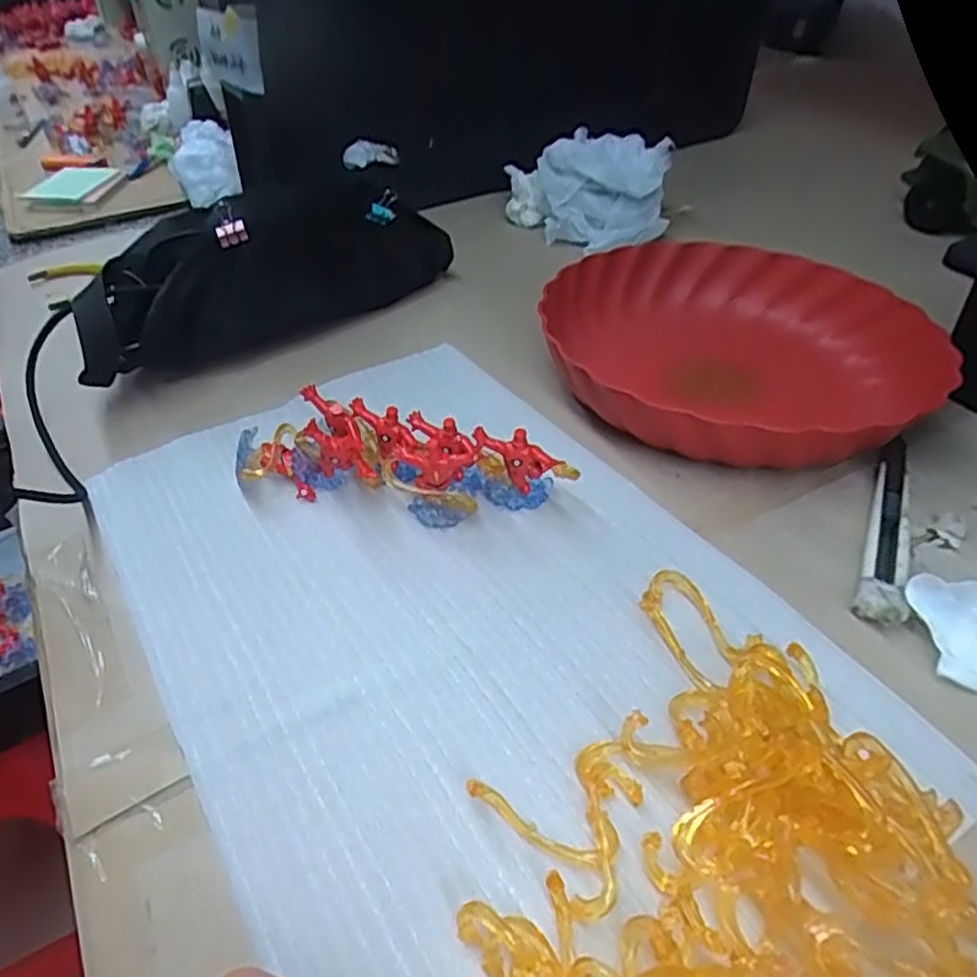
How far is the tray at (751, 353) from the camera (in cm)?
47.7
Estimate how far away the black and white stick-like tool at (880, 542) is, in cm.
37.7
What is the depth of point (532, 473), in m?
0.395
